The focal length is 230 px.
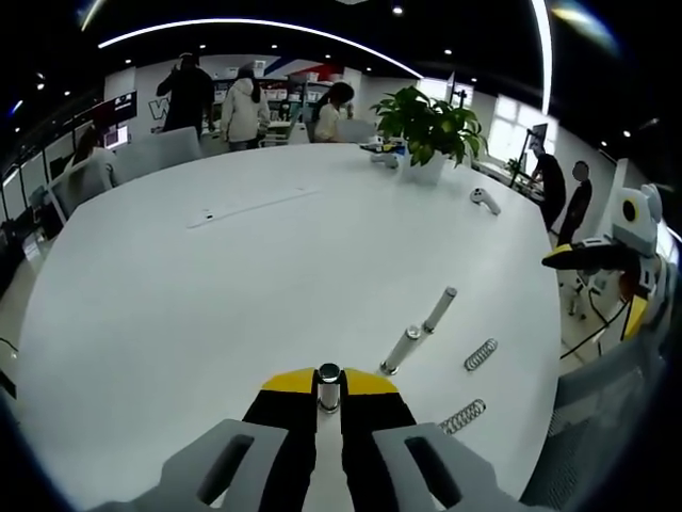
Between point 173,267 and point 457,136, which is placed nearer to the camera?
point 173,267

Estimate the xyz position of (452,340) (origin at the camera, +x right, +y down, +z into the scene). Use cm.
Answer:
(12.8, 8.2, 21.3)

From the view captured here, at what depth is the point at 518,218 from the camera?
2.116 feet

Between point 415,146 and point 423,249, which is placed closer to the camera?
point 423,249

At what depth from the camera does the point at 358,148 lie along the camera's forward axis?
1086 mm

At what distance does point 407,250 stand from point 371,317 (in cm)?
15.6

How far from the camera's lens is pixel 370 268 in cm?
29.5

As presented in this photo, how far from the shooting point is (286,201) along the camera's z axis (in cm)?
43.6

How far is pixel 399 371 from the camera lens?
0.598 ft

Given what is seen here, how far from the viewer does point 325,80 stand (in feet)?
14.58

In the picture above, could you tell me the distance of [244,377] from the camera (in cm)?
16.1

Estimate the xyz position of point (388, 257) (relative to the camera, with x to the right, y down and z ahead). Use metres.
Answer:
(0.077, -0.012, 0.319)

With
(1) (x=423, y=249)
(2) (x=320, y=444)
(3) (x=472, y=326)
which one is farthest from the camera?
(1) (x=423, y=249)

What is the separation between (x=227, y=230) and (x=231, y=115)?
2076mm

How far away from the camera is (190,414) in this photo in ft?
0.40

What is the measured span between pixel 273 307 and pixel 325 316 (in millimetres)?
55

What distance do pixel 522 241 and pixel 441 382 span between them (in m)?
0.55
